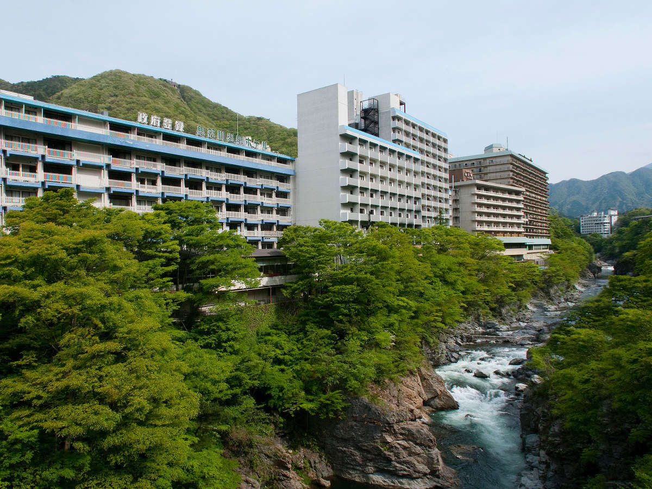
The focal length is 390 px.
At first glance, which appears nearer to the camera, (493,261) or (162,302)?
(162,302)

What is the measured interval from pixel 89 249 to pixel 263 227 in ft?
106

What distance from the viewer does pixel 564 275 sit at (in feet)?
252

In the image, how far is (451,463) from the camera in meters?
23.3

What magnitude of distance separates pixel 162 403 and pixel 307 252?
693 inches

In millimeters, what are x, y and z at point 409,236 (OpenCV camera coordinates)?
(9279, -871, 42844)

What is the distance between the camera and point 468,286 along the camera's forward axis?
4750 centimetres

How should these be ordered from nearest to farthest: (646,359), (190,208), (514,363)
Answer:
(646,359)
(190,208)
(514,363)

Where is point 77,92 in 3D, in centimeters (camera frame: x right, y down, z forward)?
(-3971, -2431, 6206)

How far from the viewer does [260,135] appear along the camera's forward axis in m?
73.4

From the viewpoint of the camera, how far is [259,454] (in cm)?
2161

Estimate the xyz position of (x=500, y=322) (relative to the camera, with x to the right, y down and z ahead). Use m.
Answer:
(23.77, 10.64, 52.91)

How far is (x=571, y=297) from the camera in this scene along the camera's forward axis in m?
73.2

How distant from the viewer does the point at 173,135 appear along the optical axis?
40094 millimetres

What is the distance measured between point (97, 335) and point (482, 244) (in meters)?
51.3

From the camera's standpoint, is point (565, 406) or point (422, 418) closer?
point (565, 406)

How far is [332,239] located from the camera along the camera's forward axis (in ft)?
108

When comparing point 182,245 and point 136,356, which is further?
point 182,245

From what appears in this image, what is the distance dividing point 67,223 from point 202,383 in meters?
10.1

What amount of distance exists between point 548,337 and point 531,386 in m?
16.3

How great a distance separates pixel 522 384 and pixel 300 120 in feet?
128

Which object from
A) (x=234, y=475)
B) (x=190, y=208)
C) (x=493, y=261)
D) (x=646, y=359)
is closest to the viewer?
(x=646, y=359)

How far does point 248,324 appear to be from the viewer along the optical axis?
26969 millimetres
